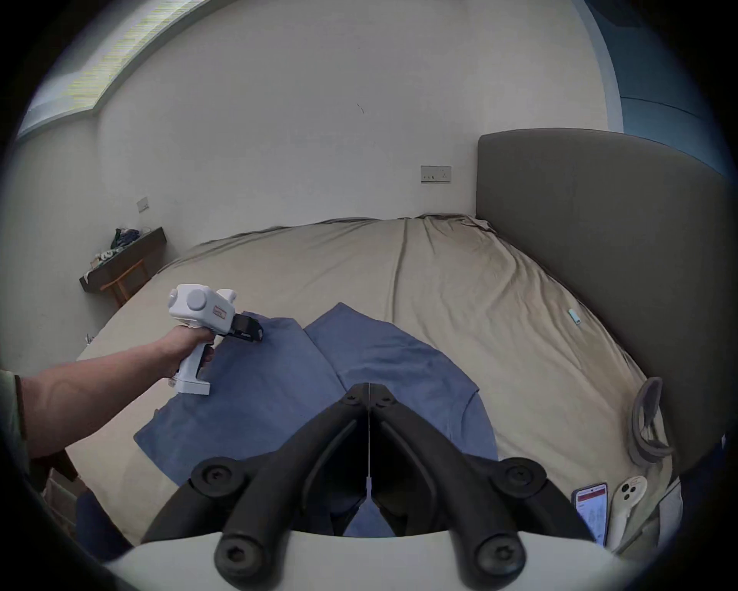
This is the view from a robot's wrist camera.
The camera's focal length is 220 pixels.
The range from the camera to the point at [419, 269] is 26.1 in.
The range from the camera to the point at [371, 115] is 34.7 in.
The range from the camera to the point at [532, 257] is 26.7 in.
The range from the camera to the point at [466, 139] is 36.7 in.
The range from the camera to the point at [512, 301] is 19.6 in.
The range from the camera to the point at [223, 255] is 38.0 in.
The range from the camera to the point at [508, 161] is 27.7 in.
